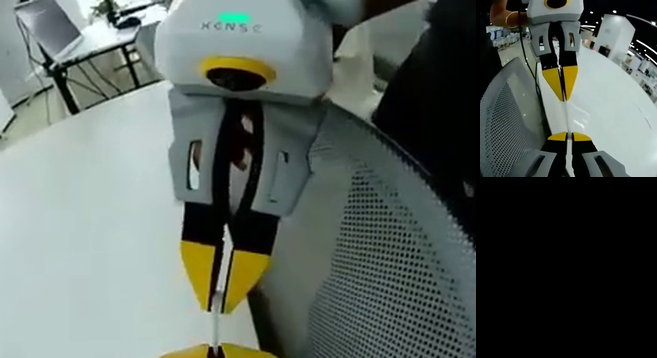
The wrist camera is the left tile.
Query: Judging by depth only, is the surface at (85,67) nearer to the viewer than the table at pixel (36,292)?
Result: Nope
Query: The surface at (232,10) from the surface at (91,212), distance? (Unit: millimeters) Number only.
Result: 407
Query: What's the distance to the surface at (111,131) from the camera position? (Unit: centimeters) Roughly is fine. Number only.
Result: 59
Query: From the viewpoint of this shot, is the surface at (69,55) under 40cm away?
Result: Nope
